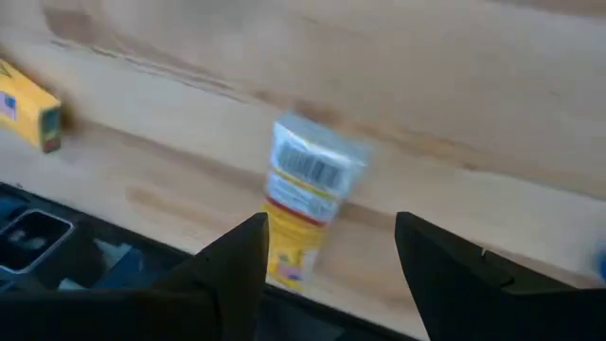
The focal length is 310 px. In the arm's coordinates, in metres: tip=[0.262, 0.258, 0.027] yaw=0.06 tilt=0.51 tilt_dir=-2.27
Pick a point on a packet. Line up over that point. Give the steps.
Packet: at (303, 200)
Where the gripper would land: (348, 197)
Gap right in the picture ≈ -0.016 m
Gap up in the picture ≈ -0.003 m
Picture right, in the arm's axes = (cos(yaw), sin(yaw)) = (cos(0.06), sin(0.06)) = (0.998, 0.060)
Picture up, in the arm's axes = (-sin(yaw), cos(yaw)) = (-0.060, 0.998)
Move = gap right × picture right + gap up × picture up = -0.016 × (0.998, 0.060) + (-0.003) × (-0.060, 0.998) = (-0.016, -0.004) m
Target = tip + move = (0.262, 0.258) + (-0.016, -0.004) = (0.246, 0.254) m
Length of the move = √((-0.016)² + (-0.004)²) = 0.016 m
Lined up to begin with (within 0.02 m)? 0.016 < 0.02, so yes
